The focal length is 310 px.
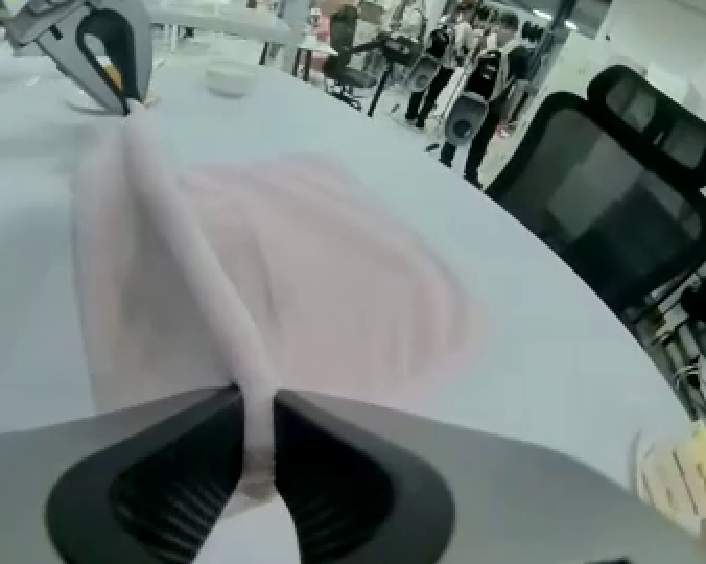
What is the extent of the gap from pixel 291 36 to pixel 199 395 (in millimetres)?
1385

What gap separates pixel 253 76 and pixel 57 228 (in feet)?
1.435

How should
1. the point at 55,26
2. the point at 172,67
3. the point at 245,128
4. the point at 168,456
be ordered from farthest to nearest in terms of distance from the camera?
1. the point at 172,67
2. the point at 245,128
3. the point at 55,26
4. the point at 168,456

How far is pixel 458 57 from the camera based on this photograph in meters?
3.321

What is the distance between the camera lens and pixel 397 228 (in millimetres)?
373

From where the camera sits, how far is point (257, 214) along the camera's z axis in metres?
0.297

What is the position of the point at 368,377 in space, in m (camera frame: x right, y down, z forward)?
(0.013, 0.071, 0.240)

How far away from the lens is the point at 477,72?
104.35 inches

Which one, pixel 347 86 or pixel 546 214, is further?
pixel 347 86

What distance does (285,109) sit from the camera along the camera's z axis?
0.489 metres

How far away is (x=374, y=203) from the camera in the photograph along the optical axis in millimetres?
388

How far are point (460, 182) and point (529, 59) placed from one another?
3038 mm

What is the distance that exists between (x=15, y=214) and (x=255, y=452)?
301 millimetres

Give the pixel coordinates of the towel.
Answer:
(216,272)

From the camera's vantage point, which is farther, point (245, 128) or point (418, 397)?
point (245, 128)

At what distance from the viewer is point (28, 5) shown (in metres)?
0.086

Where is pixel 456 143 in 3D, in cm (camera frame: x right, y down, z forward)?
(106.2, -130.2, 294.5)

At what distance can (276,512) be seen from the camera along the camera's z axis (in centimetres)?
16.2
